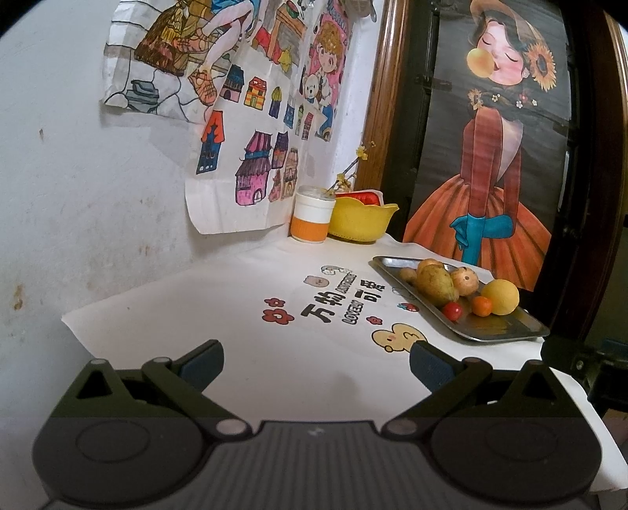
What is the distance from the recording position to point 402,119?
0.920 metres

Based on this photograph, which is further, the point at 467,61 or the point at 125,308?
the point at 467,61

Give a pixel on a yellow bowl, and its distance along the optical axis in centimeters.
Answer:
(360, 222), 64.5 centimeters

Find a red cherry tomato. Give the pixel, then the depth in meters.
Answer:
(452, 311), 0.342 meters

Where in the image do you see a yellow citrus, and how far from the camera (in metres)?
[501,297], 0.372 metres

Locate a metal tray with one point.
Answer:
(499,334)

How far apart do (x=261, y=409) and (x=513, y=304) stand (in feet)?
1.283

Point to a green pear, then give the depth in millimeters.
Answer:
(435, 285), 371 millimeters

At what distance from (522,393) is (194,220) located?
0.331m

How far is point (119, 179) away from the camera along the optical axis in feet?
0.690

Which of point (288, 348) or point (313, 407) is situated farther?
point (288, 348)

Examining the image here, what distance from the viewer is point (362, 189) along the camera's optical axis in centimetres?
82.0

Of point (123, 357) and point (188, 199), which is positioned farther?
point (188, 199)

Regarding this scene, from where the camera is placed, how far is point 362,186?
2.690 ft

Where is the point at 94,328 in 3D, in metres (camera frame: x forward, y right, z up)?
(0.179, -0.176, -0.045)

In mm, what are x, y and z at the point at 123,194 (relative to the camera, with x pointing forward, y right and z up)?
(220, -180, 73)

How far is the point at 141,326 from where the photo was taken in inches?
8.04

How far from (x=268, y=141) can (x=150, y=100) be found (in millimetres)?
222

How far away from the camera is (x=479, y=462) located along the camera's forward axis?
0.140 ft

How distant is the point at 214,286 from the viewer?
12.26 inches

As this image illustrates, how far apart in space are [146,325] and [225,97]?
0.914ft

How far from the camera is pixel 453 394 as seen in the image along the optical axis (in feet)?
0.232
